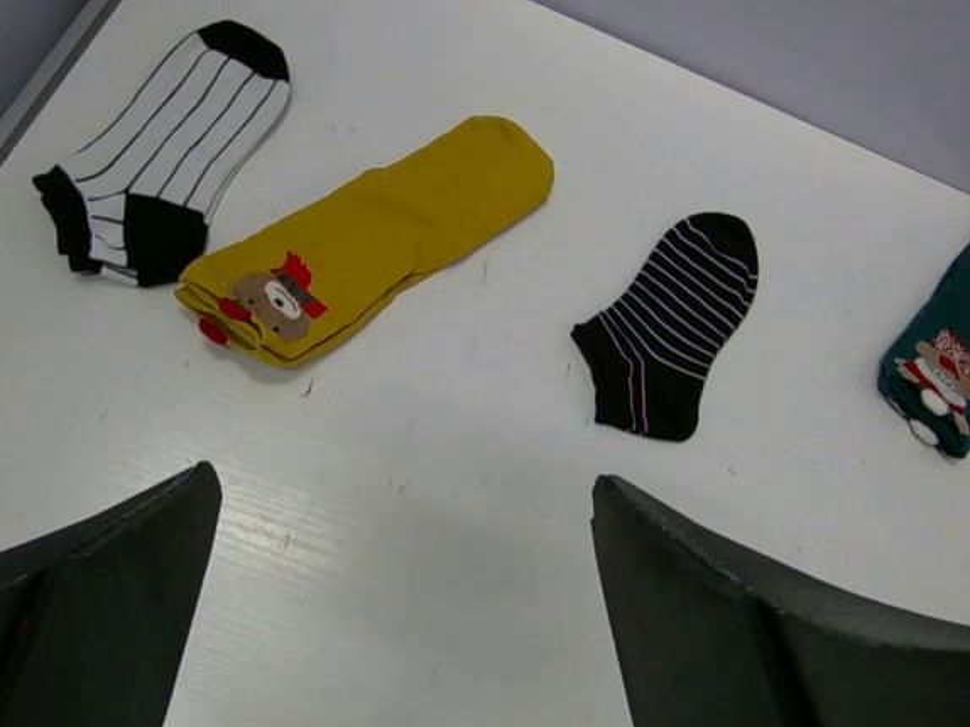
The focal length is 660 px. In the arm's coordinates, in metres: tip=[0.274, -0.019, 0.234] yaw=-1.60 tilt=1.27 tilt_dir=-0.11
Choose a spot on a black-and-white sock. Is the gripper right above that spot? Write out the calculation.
Black-and-white sock: at (653, 345)
Going straight down, the gripper lands at: (318, 592)
Error right in the picture ≈ 0.211 m
Error up in the picture ≈ 0.167 m
Picture right, in the arm's axes = (cos(yaw), sin(yaw)) = (cos(-1.60), sin(-1.60)) = (-0.029, -1.000)
Picture up, in the arm's axes = (-sin(yaw), cos(yaw)) = (1.000, -0.029)
Move = error right × picture right + error up × picture up = 0.211 × (-0.029, -1.000) + 0.167 × (1.000, -0.029) = (0.161, -0.216) m
New position = tip + move = (0.274, -0.019) + (0.161, -0.216) = (0.435, -0.235) m
Distance to move = √(0.161² + (-0.216)²) = 0.269 m
Lined up (within 0.02 m)? 0.269 ≥ 0.02, so no
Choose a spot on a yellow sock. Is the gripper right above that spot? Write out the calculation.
Yellow sock: at (288, 293)
Going straight down, the gripper lands at: (318, 592)
Error right in the picture ≈ -0.031 m
Error up in the picture ≈ 0.170 m
Picture right, in the arm's axes = (cos(yaw), sin(yaw)) = (cos(-1.60), sin(-1.60)) = (-0.029, -1.000)
Picture up, in the arm's axes = (-sin(yaw), cos(yaw)) = (1.000, -0.029)
Move = error right × picture right + error up × picture up = -0.031 × (-0.029, -1.000) + 0.170 × (1.000, -0.029) = (0.171, 0.026) m
New position = tip + move = (0.274, -0.019) + (0.171, 0.026) = (0.445, 0.007) m
Distance to move = √(0.171² + 0.026²) = 0.173 m
Lined up (within 0.02 m)? 0.173 ≥ 0.02, so no
